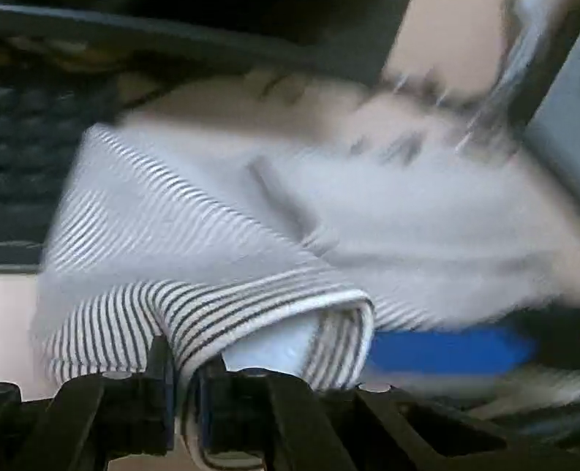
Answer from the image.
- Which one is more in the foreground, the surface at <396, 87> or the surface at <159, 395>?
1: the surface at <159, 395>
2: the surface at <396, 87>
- 1: the surface at <159, 395>
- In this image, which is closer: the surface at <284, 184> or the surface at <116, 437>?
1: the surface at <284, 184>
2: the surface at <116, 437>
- 2: the surface at <116, 437>
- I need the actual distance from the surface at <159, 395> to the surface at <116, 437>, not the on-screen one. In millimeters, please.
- 12 mm
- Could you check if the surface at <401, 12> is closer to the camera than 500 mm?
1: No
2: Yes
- 2: Yes
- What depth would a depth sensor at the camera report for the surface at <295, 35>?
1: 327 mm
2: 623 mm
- 1: 327 mm
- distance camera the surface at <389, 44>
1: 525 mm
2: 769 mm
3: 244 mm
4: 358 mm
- 4: 358 mm
